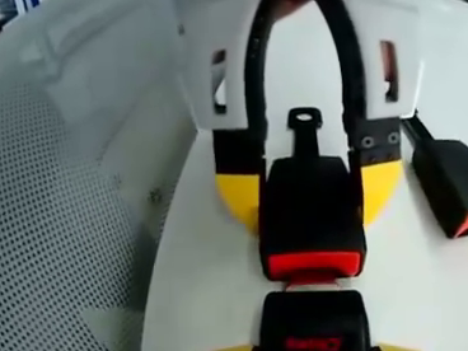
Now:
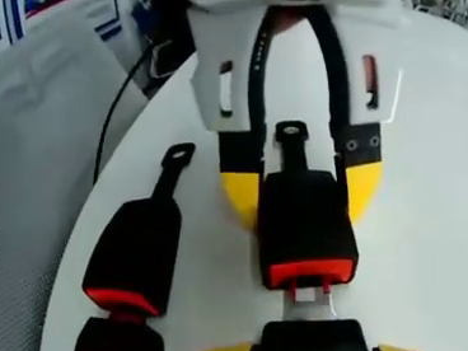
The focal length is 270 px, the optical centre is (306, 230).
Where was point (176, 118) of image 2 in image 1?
[278, 80]
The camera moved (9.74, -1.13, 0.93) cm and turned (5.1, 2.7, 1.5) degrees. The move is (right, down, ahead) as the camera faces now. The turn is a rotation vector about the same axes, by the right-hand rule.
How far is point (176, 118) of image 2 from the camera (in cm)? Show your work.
In image 1: (278, 80)
Lens distortion: too large to triangulate
Estimated depth: about 25.2 cm
